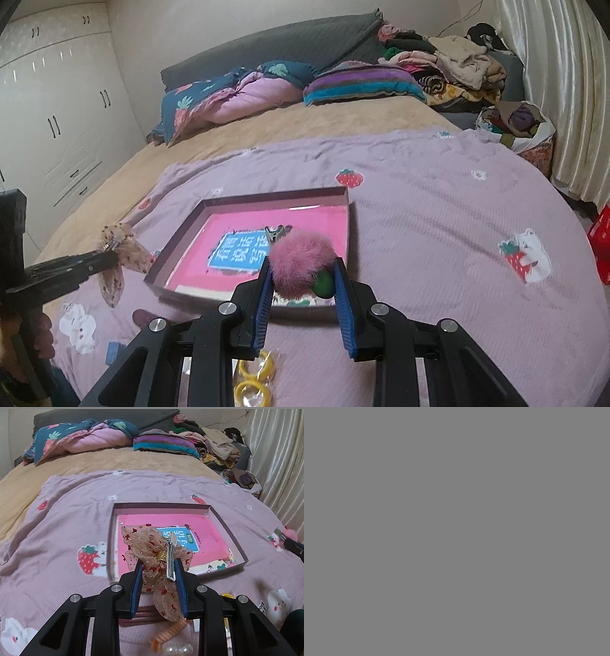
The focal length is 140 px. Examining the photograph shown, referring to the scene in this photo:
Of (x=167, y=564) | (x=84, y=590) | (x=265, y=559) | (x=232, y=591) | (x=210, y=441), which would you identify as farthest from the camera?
(x=210, y=441)

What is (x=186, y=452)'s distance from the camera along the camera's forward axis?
3.459ft

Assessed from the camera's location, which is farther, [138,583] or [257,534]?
[257,534]

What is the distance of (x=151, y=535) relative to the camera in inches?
5.36

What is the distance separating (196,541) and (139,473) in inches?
16.64

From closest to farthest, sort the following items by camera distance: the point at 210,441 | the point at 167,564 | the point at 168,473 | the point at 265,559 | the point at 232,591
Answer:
the point at 167,564 < the point at 232,591 < the point at 265,559 < the point at 168,473 < the point at 210,441

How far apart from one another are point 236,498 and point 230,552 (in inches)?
14.65

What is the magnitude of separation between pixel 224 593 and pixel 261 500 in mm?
1649

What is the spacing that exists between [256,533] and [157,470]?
568mm

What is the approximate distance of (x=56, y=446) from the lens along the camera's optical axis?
2.427 ft

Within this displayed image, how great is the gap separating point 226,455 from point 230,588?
1.735m

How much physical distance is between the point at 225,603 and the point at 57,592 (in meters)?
0.272

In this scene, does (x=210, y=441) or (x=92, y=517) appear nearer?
(x=92, y=517)

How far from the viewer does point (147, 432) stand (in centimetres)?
104.0

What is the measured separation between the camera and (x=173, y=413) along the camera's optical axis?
4.594 feet

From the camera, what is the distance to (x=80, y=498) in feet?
1.306

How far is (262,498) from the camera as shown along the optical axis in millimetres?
1235

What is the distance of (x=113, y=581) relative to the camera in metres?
0.202

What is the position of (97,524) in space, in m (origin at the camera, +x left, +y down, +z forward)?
(0.141, -0.022, 0.337)

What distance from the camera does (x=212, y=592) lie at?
0.225 feet

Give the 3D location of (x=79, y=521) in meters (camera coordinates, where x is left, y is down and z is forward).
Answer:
(0.194, -0.029, 0.326)

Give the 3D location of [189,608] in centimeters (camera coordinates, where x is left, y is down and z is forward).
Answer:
(-1.9, 3.9, 6.2)

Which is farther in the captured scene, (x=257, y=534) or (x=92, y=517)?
(x=257, y=534)
